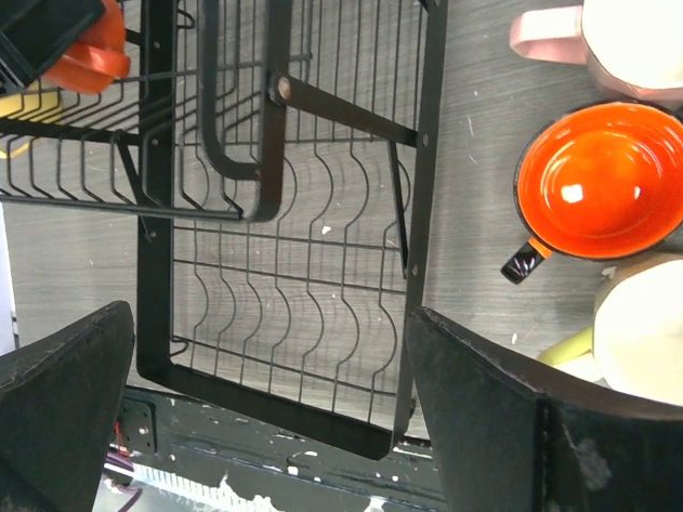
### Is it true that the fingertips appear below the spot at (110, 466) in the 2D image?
No.

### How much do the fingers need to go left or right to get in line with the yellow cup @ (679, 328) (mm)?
Right 260 millimetres.

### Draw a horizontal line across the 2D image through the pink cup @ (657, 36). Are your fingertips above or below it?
Below.

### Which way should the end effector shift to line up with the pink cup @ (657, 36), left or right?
Right.

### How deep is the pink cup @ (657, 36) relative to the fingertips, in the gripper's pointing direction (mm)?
137 millimetres.

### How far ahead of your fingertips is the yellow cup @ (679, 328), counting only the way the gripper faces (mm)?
73 millimetres.

